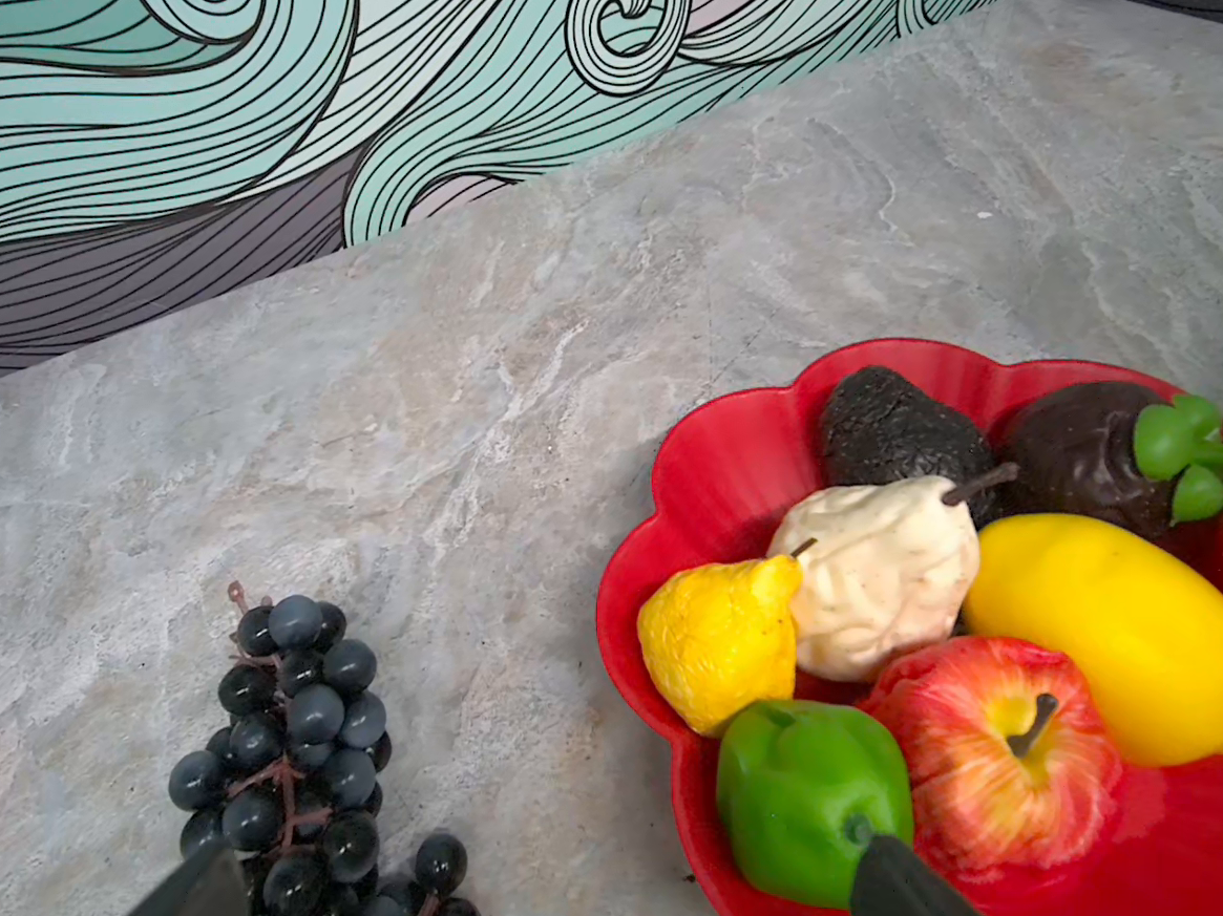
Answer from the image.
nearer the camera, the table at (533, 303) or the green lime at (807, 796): green lime
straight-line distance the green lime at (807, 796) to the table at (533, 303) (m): 0.354
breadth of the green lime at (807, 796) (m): 0.048
